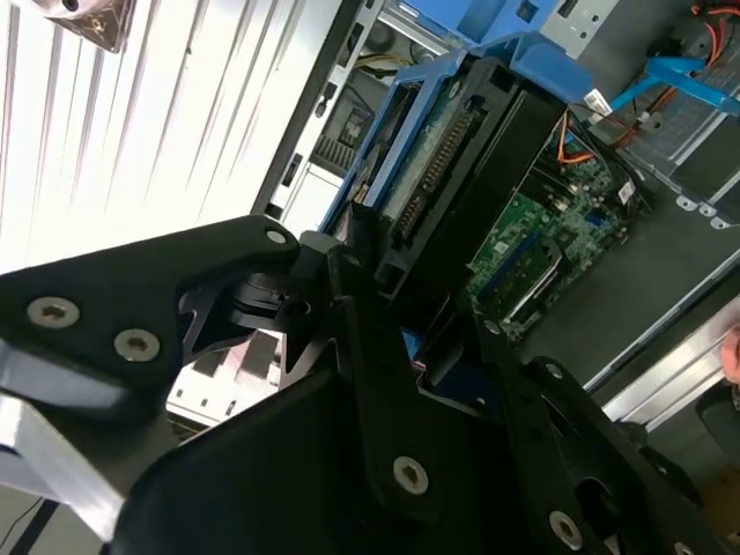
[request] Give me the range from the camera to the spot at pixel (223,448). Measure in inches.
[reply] 2.5 inches.
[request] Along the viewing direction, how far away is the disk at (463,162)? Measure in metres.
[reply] 0.113 metres.
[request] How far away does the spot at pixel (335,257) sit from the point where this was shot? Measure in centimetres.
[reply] 11.3 centimetres.
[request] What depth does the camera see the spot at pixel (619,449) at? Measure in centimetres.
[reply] 9.6 centimetres.
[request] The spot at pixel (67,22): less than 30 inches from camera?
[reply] Yes.
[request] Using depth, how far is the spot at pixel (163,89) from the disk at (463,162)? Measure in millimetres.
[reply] 452 millimetres.
